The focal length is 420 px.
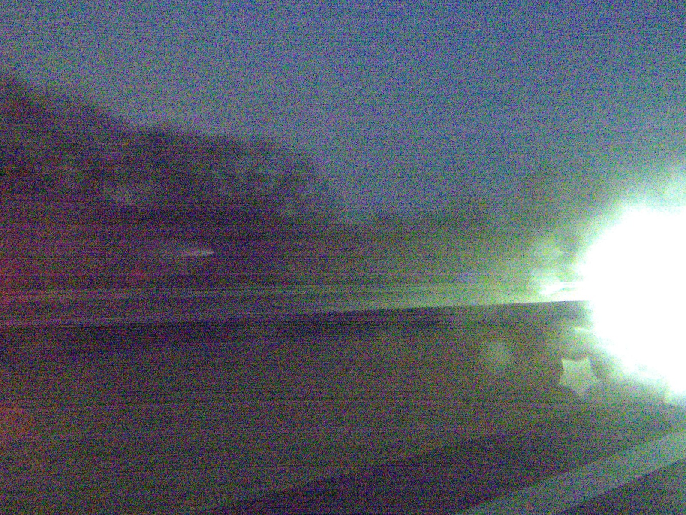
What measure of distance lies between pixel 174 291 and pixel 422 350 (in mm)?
22553

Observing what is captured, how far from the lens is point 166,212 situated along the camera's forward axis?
83.2 ft

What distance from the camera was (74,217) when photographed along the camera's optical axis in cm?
2273

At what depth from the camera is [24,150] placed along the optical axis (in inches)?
1311

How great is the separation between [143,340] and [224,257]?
2328 cm

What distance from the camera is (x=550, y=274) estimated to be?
43238 millimetres

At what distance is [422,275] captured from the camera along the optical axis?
1378 inches

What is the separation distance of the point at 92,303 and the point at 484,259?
30.9 metres

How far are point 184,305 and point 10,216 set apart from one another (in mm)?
10185

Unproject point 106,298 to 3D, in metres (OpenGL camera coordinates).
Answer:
(-12.42, -2.07, -22.63)

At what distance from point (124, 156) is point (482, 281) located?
30405 mm

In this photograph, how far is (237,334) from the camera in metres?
4.93

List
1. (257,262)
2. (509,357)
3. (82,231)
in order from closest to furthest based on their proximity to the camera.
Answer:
(509,357)
(82,231)
(257,262)

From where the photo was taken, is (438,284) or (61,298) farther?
(438,284)

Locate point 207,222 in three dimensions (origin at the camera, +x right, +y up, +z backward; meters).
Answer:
(-8.34, 2.09, -26.41)

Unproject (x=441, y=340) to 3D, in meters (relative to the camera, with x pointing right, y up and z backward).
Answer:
(0.92, -0.74, -3.87)

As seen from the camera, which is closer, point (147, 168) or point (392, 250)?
point (392, 250)

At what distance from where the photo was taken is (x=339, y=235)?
31.3 metres

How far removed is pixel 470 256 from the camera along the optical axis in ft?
123

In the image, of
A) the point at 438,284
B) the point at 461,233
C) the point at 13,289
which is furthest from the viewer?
the point at 461,233

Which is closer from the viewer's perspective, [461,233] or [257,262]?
[257,262]

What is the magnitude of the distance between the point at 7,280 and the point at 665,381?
26.9 metres

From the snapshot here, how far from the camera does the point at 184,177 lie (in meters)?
36.3
